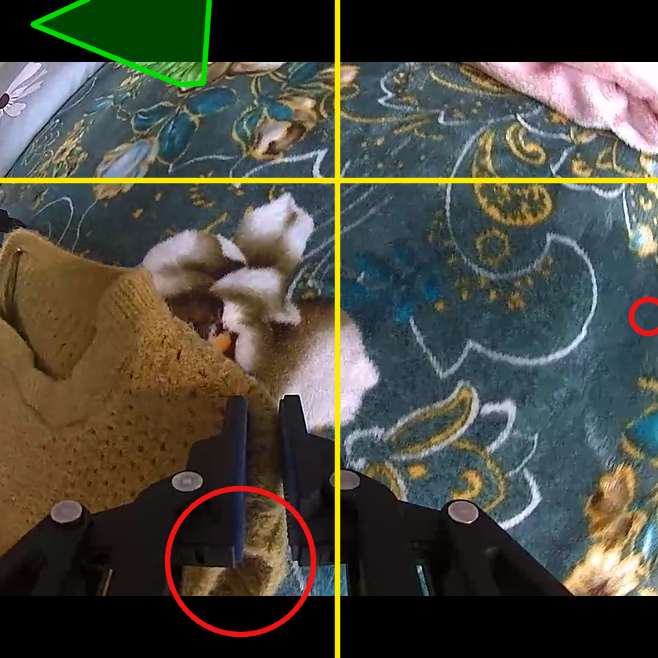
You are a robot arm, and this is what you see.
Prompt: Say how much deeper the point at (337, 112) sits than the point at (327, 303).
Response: Close to 4 cm.

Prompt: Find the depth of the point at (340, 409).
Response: The camera is 16 cm from the point at (340, 409).

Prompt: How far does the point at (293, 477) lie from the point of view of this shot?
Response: The depth is 8 cm.

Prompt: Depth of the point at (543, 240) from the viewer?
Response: Close to 16 cm.

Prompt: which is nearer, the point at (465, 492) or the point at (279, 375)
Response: the point at (465, 492)

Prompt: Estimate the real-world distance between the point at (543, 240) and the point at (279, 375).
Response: 14 cm or so.

